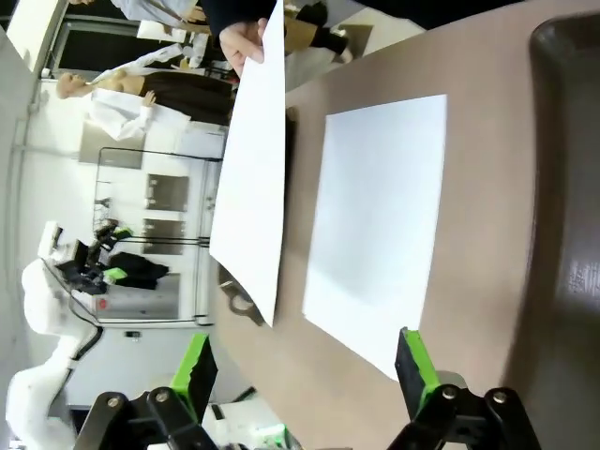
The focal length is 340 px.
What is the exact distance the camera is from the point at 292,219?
549 millimetres

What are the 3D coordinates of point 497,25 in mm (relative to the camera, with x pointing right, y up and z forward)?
(180, 195, 232)

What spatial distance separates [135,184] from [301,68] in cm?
267.5

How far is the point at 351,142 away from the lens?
42.5 centimetres

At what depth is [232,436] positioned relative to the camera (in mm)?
743

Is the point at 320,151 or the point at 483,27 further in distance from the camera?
the point at 320,151

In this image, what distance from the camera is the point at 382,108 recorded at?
37.3cm

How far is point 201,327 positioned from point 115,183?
229.1 centimetres

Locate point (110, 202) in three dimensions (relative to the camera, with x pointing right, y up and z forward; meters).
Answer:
(-2.425, 0.427, 3.779)

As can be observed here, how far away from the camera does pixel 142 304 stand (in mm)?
4146

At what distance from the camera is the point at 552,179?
18.8 centimetres

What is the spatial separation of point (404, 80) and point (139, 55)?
14.999ft

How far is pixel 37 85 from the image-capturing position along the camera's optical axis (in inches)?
119.32

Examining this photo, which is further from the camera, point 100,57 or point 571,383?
point 100,57

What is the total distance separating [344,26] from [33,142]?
12.686ft

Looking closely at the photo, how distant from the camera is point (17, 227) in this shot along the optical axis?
316.5cm

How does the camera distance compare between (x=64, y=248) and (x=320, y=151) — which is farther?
(x=64, y=248)
